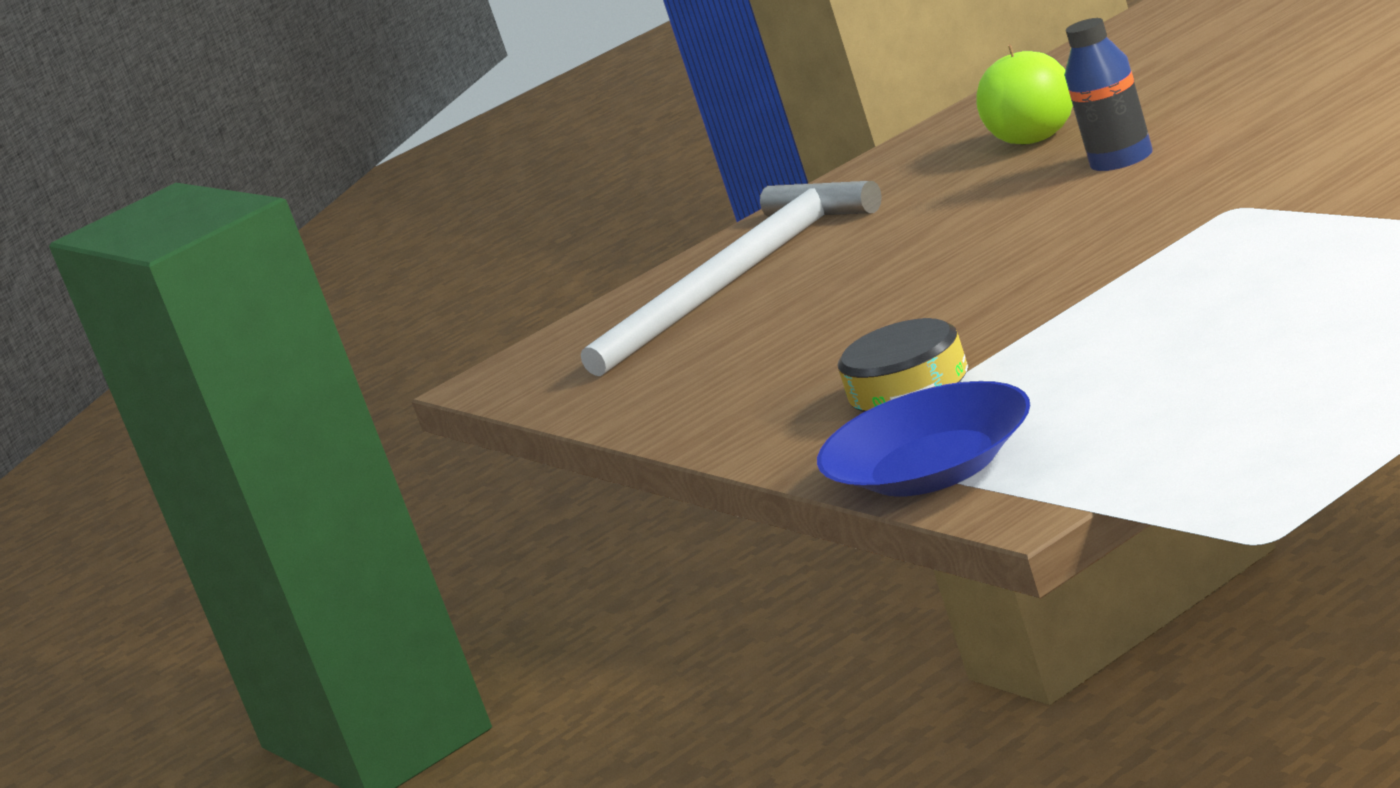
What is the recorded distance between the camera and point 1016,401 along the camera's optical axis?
6.031ft

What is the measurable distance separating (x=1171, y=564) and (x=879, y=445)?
1581 mm

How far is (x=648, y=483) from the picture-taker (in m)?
2.021

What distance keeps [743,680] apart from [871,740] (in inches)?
11.52

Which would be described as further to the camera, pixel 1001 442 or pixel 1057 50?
pixel 1057 50

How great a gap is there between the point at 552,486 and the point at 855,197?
2147 mm

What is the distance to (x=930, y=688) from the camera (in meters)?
3.439

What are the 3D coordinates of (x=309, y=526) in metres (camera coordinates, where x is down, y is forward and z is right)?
(0.163, 3.529, -0.480)

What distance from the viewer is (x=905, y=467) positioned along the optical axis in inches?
72.45

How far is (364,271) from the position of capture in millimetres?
5867

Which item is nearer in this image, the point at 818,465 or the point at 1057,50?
the point at 818,465

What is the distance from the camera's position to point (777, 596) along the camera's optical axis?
150.09 inches

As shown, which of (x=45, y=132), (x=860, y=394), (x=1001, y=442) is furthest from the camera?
(x=45, y=132)

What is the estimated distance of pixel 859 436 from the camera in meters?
1.878

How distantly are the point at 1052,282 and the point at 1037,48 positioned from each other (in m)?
1.146

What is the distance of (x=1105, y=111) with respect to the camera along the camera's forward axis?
2.239 meters

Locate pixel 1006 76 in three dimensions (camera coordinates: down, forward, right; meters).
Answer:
(-0.260, 2.349, 0.251)
